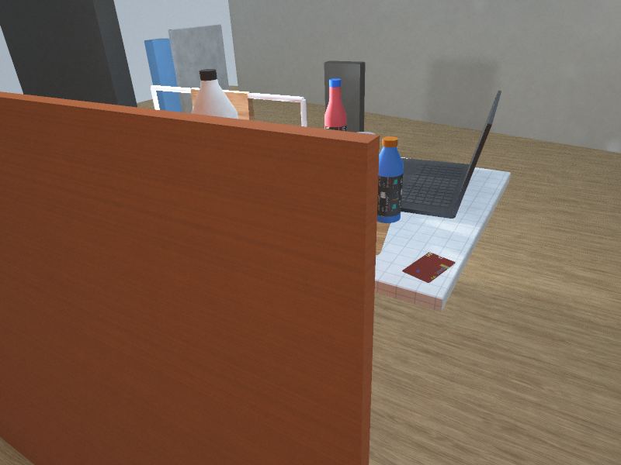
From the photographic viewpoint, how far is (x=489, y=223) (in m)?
2.402

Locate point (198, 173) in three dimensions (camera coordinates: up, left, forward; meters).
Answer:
(0.051, 0.096, 0.377)

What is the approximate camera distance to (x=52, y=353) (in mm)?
764

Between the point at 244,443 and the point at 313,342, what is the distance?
235 mm

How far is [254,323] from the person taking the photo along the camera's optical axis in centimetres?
42.7

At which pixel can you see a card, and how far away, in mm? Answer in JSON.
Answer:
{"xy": [428, 266], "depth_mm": 764}

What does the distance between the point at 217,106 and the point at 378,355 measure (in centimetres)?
109.1

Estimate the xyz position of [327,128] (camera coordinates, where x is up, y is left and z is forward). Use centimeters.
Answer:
(27.8, -4.7, 117.7)

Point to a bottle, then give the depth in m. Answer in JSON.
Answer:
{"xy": [390, 181], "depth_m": 0.870}

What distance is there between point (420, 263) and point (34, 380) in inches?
31.29

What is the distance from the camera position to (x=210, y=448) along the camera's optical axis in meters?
0.598

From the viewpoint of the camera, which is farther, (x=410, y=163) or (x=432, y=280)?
(x=410, y=163)

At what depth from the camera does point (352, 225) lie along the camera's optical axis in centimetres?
31.6

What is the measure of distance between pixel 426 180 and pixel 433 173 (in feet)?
0.175

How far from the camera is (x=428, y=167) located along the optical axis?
1159 mm

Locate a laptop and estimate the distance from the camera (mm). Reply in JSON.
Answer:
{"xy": [440, 180], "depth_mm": 1077}

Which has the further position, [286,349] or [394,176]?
[394,176]

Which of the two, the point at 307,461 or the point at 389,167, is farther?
the point at 389,167

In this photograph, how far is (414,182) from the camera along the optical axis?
3.507 ft

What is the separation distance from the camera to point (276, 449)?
0.508 m
